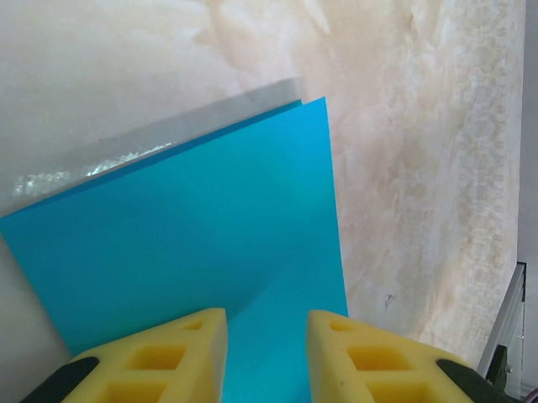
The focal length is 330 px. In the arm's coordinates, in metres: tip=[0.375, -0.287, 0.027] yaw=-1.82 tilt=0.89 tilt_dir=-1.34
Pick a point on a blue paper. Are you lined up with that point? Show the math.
Blue paper: at (223, 220)
Going straight down, the gripper lands at: (238, 313)
Gap right in the picture: about -0.007 m
Gap up in the picture: about 0.030 m
Picture right, in the arm's axes = (cos(yaw), sin(yaw)) = (cos(-1.82), sin(-1.82)) = (-0.247, -0.969)
Picture up, in the arm's axes = (-sin(yaw), cos(yaw)) = (0.969, -0.247)
Move = gap right * picture right + gap up * picture up = -0.007 * (-0.247, -0.969) + 0.030 * (0.969, -0.247) = (0.031, -0.001) m
Goal = tip + move = (0.375, -0.287) + (0.031, -0.001) = (0.406, -0.288) m
Distance to move = sqrt(0.031^2 + (-0.001)^2) = 0.031 m
Lined up (within 0.02 m)? 0.031 >= 0.02, so no
